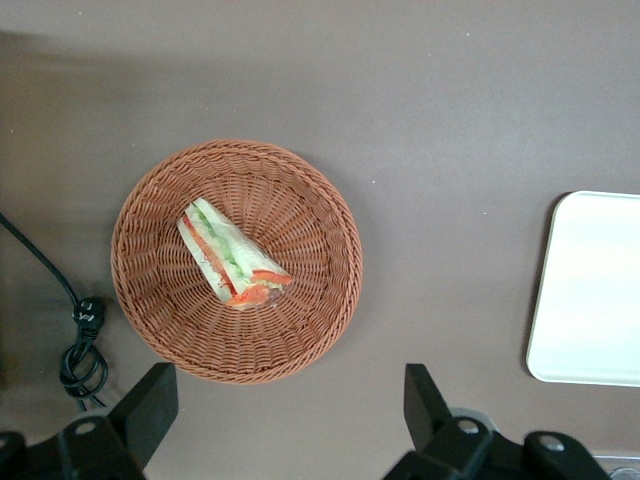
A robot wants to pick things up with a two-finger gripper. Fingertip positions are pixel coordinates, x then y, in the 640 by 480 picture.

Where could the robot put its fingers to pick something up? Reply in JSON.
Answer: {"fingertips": [[72, 333], [109, 388]]}

